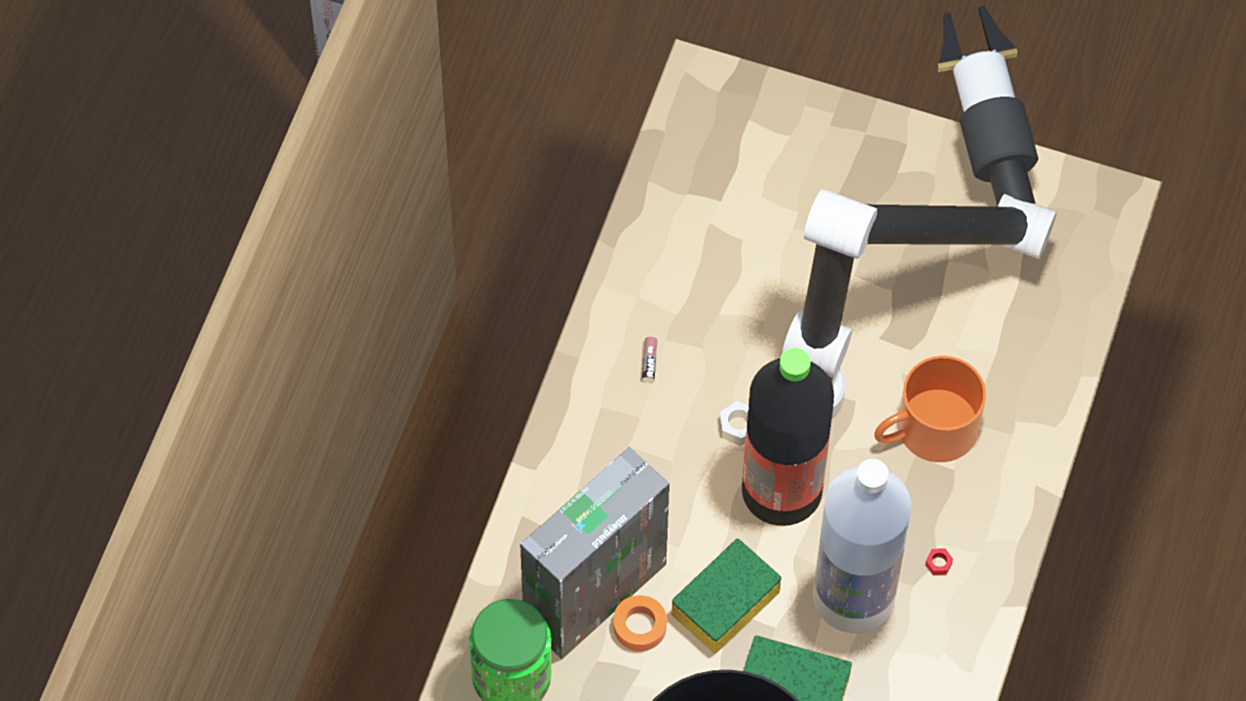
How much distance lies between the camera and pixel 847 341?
413.0 centimetres

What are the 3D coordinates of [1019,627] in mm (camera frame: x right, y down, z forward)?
(422, 294, 4131)

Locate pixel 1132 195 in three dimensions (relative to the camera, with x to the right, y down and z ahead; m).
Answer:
(0.572, -0.174, 4.366)

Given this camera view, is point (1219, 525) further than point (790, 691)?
Yes

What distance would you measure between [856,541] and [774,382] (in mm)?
183

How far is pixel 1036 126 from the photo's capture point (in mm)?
5387

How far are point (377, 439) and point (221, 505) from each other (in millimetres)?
749

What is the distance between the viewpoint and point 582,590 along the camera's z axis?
3.998 metres

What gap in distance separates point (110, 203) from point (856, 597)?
5.442 ft

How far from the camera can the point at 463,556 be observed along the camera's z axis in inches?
200.45

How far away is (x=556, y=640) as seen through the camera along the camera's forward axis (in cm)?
407.5

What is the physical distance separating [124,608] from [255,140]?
58.25 inches

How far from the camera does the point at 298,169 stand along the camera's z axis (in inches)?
164.00

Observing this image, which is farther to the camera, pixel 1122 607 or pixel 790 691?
pixel 1122 607

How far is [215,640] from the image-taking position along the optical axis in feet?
14.611

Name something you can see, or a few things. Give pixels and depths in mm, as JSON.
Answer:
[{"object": "nut", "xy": [727, 417], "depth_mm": 4216}]

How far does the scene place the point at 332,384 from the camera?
4.654 metres
